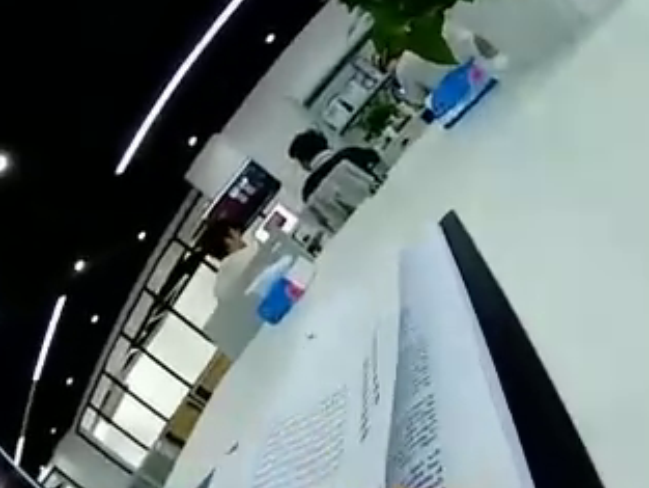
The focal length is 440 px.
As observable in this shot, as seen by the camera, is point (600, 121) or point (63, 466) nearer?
point (600, 121)

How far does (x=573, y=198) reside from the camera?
17.7 cm

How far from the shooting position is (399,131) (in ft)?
9.772

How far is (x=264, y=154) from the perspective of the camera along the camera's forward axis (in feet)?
17.561

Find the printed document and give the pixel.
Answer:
(307, 439)

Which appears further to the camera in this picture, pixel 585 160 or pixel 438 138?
pixel 438 138

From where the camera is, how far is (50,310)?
4257mm

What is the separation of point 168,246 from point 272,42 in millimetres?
2994

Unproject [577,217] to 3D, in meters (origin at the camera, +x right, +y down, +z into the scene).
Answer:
(0.106, -0.014, 0.163)

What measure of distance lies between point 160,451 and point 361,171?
5.002 meters

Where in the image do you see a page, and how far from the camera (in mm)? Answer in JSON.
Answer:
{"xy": [432, 385], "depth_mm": 173}

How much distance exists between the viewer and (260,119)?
17.497 ft

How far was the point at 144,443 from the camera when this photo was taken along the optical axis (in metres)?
5.169

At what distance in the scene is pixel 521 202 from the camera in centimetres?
22.9

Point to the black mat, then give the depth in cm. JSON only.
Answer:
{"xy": [546, 418], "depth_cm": 10.3}

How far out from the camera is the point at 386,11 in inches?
20.21

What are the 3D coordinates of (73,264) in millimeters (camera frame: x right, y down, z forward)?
(-2789, 130, 4265)

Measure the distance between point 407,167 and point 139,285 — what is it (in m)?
5.553

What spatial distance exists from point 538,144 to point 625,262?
0.180 metres
